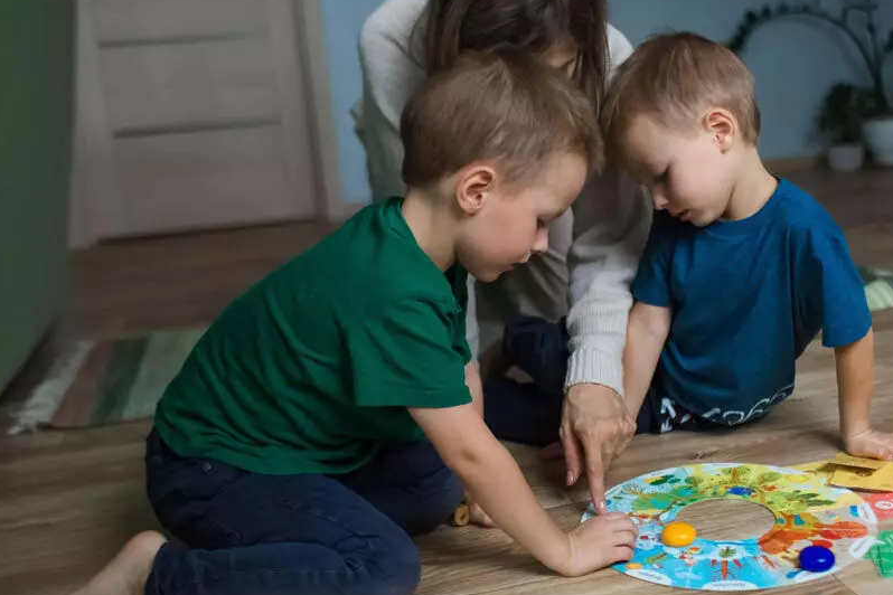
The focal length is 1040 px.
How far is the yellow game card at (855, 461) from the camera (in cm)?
117.3
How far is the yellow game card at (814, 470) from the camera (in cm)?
116.9
